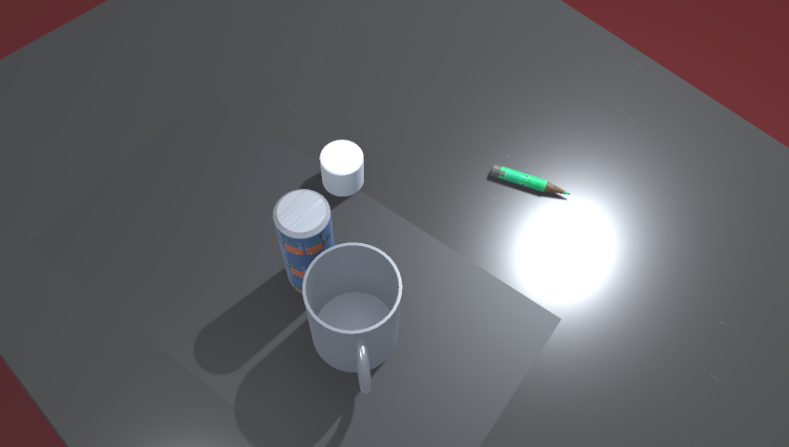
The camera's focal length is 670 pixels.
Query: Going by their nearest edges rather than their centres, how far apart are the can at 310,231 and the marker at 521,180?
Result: 21.5 cm
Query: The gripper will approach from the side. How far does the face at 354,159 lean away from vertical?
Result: 90 degrees
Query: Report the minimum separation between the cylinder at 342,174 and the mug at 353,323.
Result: 12.0 cm
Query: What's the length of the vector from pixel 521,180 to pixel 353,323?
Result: 26.2 cm
